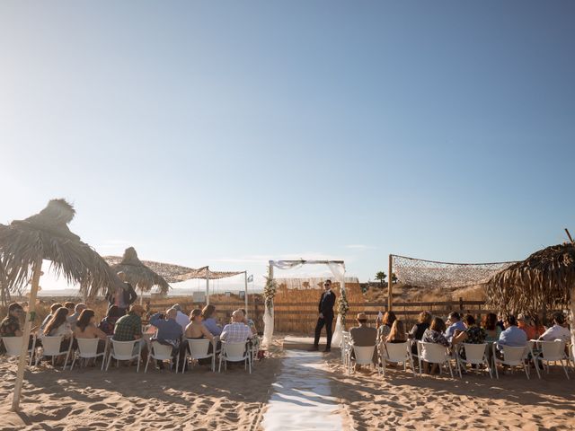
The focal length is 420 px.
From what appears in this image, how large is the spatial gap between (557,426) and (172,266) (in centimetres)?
1314

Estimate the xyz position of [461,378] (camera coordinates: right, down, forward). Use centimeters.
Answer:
(293, 275, 711)

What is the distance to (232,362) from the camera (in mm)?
8242

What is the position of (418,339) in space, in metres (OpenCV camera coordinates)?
(2.42, 2.30, 7.81)

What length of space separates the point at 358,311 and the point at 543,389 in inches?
349

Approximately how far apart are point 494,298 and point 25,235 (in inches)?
330

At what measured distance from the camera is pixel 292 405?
17.9ft

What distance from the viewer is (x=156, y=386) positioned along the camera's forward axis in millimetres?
6469

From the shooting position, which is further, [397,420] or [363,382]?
[363,382]

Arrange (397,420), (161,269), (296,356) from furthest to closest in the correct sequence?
(161,269) → (296,356) → (397,420)

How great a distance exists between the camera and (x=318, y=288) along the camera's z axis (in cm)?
1695

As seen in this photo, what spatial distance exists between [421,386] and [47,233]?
5.83 meters

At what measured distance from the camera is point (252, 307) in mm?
16000

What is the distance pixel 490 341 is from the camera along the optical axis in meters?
7.57

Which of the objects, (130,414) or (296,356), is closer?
(130,414)

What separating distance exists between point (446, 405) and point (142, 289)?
36.1ft

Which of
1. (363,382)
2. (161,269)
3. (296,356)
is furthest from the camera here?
(161,269)

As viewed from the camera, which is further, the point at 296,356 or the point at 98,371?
the point at 296,356

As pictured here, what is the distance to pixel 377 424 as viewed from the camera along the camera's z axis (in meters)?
4.76

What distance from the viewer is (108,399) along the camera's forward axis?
18.7ft

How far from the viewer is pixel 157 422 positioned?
15.7 feet

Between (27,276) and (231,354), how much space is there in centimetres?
362

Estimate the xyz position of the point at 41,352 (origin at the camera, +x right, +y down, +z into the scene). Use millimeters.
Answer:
(-4797, 2675, 8234)
